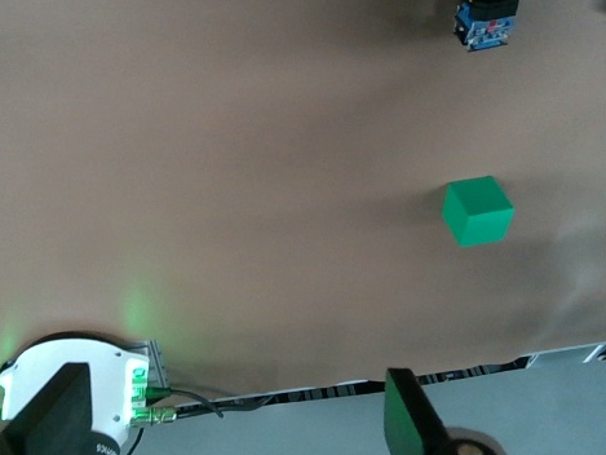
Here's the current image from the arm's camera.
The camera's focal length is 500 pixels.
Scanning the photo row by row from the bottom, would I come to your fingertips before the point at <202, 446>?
No.
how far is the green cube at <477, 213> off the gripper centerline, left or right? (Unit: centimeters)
21.7 cm right, more or less.
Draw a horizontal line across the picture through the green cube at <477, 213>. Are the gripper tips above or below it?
The gripper tips appear below the green cube at <477, 213> in the picture.
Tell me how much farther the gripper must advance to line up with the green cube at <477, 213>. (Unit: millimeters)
Estimated 339 mm.
